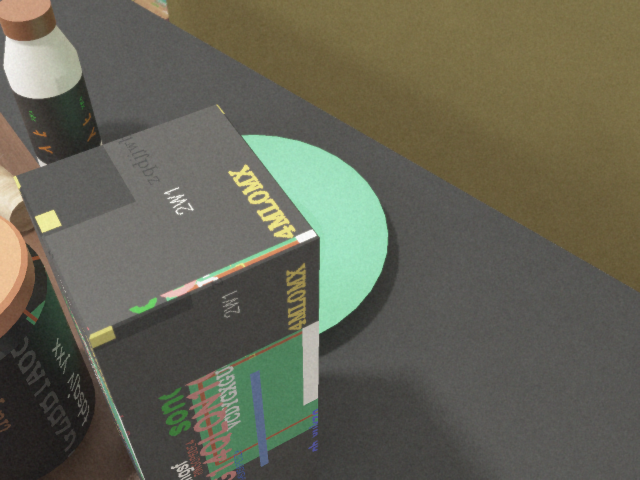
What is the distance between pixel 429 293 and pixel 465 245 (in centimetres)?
4.6

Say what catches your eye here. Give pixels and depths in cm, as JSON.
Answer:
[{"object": "bottle", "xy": [47, 81], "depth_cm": 45.8}]

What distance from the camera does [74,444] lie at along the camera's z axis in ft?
1.273

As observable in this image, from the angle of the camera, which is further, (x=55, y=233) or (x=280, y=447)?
(x=280, y=447)

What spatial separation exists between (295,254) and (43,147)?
12.35 inches

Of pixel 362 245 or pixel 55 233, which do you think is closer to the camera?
pixel 55 233

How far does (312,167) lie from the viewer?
1.682 feet

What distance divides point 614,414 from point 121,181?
294mm

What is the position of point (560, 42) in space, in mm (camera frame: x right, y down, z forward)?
(194, -160, 627)

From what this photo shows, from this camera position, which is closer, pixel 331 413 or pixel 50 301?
pixel 50 301

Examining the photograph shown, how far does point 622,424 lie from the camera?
409mm

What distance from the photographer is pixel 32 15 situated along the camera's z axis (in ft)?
1.433

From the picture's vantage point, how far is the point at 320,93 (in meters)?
0.879

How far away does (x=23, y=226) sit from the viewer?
19.16 inches

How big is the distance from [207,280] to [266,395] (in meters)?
0.081

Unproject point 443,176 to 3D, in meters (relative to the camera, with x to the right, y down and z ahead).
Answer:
(0.131, -0.067, 0.820)

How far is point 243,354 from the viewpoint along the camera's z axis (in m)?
0.266

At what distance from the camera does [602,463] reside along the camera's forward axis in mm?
395
